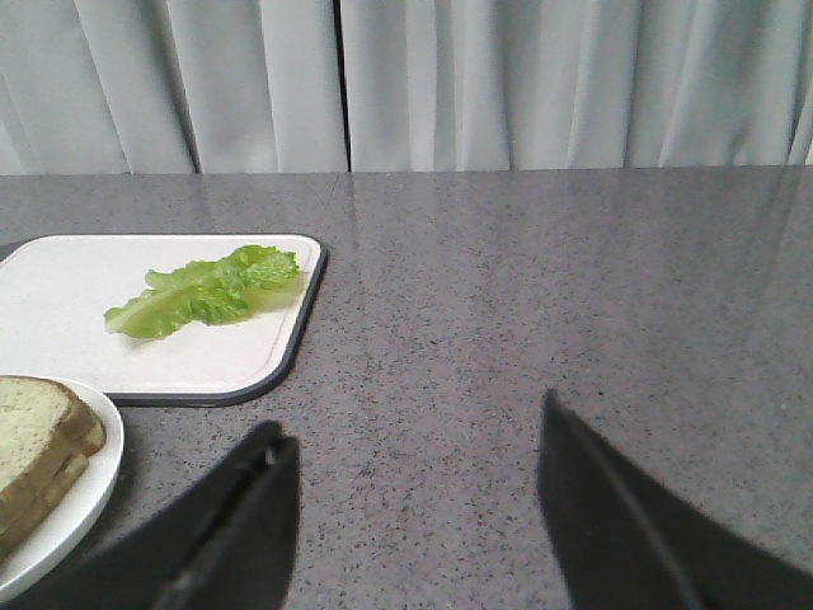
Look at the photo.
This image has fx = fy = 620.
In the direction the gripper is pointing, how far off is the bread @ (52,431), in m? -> 0.207 m
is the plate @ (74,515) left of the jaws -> yep
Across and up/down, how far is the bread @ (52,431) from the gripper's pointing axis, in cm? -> left: 20.2 cm and down: 12.9 cm
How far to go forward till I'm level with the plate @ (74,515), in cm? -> 17.7 cm
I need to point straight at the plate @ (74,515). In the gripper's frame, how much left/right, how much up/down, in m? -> left: 0.181 m and down: 0.162 m
